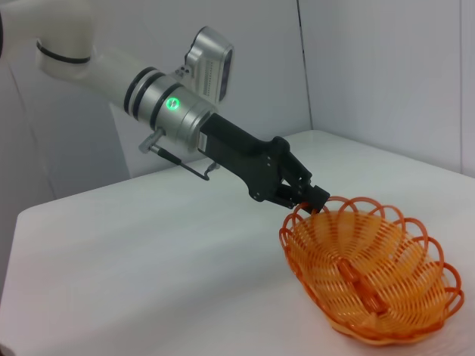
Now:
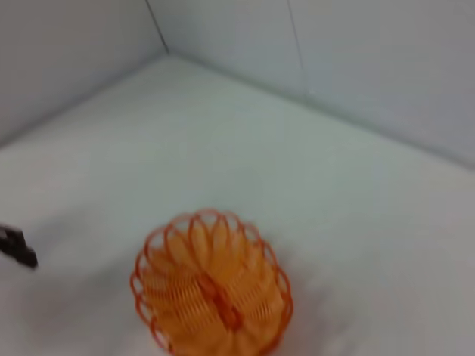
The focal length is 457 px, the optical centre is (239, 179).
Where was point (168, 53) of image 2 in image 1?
[312, 129]
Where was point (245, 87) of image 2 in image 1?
[390, 157]
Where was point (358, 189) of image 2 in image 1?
out of view
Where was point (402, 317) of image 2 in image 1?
out of view
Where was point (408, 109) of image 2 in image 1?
out of view
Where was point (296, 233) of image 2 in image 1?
[451, 258]
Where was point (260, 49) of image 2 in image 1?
[417, 118]
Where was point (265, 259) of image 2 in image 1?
[424, 255]
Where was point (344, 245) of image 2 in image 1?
out of view
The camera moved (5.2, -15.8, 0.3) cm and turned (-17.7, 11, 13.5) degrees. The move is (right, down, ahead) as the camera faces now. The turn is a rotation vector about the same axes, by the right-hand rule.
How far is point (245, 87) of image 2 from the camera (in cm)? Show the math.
Same point in image 1: (390, 157)
Lens distortion: small
Corrected for the turn = (390, 157) rotated by (17.7, -11, -13.5) degrees = (279, -13)
Parallax in y = -13 - 87 = -100 px
Pixels from centre = -13 - 179 = -192 px
Depth = (focal length * move down - pixels from centre * move ahead) / parallax = (457 * (-15.8) - (-192) * 0.3) / (-100) = (-7220.6 - (-57.6)) / (-100) = -7163 / (-100) = 71.6 cm
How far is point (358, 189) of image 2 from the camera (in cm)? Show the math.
Same point in image 1: out of view, so can't triangulate
Depth by eye ≈ 48.3 cm
